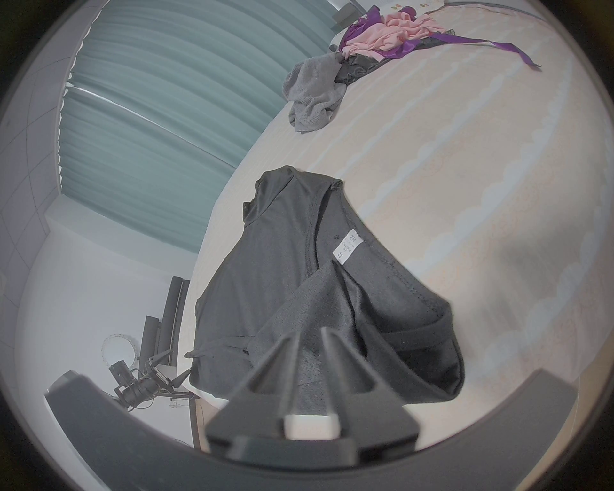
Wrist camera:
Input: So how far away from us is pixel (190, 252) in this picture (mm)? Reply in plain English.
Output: The depth of pixel (190, 252) is 2285 mm.
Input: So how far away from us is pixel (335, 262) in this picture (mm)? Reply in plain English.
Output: The depth of pixel (335, 262) is 152 mm.
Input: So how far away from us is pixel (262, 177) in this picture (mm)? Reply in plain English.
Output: The depth of pixel (262, 177) is 407 mm.
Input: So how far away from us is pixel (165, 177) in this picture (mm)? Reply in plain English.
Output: The depth of pixel (165, 177) is 1389 mm.
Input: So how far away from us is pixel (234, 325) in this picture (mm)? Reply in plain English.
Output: The depth of pixel (234, 325) is 261 mm.
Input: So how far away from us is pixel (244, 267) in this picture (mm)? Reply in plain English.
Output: The depth of pixel (244, 267) is 309 mm.
